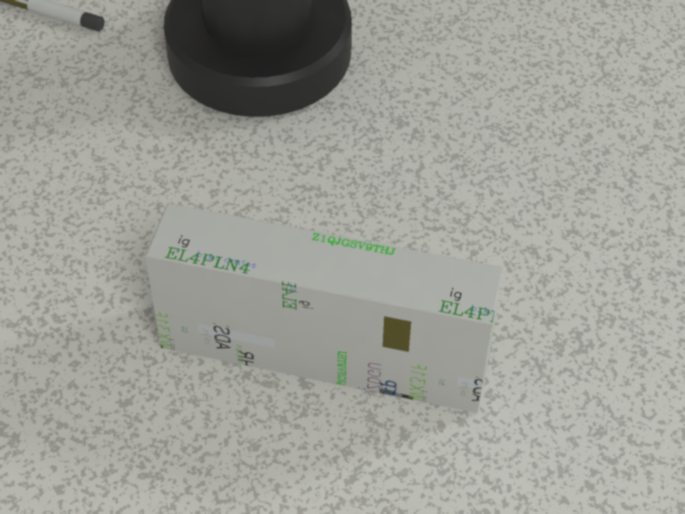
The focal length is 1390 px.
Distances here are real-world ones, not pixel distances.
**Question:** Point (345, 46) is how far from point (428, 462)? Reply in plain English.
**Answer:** Around 293 millimetres, point to point.

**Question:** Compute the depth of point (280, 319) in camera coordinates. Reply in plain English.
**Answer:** 731 millimetres.

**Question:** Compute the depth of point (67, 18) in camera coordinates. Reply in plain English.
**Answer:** The depth is 940 millimetres.

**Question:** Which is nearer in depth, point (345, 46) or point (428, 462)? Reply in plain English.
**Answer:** Point (428, 462).

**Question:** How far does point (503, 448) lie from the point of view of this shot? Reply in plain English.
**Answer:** I'd say 744 millimetres.

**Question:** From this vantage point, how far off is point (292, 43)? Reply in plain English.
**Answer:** Its depth is about 884 millimetres.

